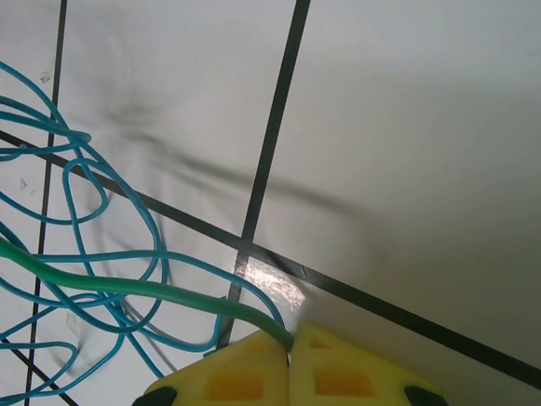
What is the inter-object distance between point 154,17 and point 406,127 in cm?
8.6

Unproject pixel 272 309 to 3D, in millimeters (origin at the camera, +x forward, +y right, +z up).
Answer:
(100, 1, -29)

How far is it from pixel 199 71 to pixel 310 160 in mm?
44

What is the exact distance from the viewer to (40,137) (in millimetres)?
153

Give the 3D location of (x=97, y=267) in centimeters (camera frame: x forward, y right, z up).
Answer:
(14.1, -6.6, -2.5)

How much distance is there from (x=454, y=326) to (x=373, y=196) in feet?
0.109

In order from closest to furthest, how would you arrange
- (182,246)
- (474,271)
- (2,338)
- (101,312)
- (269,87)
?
(474,271)
(269,87)
(182,246)
(101,312)
(2,338)

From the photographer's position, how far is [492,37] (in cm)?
7.1

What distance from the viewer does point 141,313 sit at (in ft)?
0.425

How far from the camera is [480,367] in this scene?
0.076 metres

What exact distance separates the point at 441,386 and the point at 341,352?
0.089ft

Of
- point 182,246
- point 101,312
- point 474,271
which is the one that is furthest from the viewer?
point 101,312

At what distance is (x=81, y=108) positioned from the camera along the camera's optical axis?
0.138 meters

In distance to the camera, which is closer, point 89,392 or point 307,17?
point 307,17

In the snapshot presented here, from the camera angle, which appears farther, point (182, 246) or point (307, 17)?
point (182, 246)

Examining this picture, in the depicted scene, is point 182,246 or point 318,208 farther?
point 182,246

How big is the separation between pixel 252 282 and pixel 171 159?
0.046 metres

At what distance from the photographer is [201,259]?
11.3 centimetres

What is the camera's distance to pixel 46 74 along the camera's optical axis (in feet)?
0.485

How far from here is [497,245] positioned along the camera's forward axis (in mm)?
73

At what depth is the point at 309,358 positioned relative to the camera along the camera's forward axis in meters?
0.073

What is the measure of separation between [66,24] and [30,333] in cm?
13.5

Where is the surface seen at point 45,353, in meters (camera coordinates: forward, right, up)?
(0.165, -0.101, -0.068)
